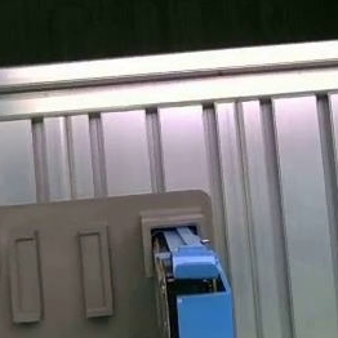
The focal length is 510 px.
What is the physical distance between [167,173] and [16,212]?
0.105 metres

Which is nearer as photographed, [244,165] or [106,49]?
[244,165]

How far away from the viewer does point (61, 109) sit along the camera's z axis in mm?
349

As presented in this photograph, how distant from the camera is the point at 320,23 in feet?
3.822

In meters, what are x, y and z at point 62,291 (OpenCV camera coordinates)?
(-0.071, 0.080, 0.340)

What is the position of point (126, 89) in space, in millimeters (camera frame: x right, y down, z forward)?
(-29, -55, 352)

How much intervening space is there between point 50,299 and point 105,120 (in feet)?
0.411

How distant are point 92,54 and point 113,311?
88.3cm

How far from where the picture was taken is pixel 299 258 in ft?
1.171

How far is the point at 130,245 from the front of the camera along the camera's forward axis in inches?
13.50

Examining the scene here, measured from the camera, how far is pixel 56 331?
1.119ft

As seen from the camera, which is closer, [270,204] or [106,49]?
[270,204]

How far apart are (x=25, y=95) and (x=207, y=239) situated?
0.523 feet

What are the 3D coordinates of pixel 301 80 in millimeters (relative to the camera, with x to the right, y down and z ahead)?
(92, -62, 357)

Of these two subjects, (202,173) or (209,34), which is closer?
(202,173)

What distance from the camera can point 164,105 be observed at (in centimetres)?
35.4

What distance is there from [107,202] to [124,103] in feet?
0.227

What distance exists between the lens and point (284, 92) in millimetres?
356

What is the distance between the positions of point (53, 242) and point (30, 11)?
92.5 centimetres

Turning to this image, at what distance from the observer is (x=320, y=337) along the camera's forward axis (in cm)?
35.7

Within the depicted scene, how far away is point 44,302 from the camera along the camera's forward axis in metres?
0.340
